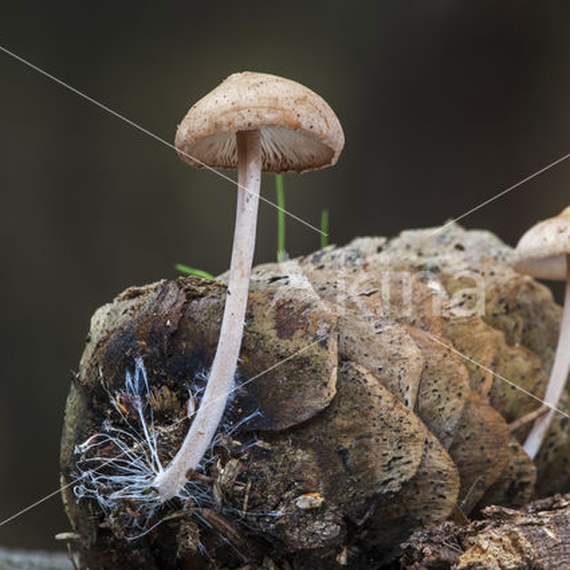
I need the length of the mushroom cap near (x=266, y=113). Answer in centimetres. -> 1.8 cm
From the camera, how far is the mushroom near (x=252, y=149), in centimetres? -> 12.8 cm
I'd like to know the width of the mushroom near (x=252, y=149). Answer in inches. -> 0.7 in
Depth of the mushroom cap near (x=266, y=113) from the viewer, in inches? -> 4.7 in
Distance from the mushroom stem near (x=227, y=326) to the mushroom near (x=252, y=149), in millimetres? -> 21 mm
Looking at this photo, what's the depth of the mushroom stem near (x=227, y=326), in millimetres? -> 126 mm
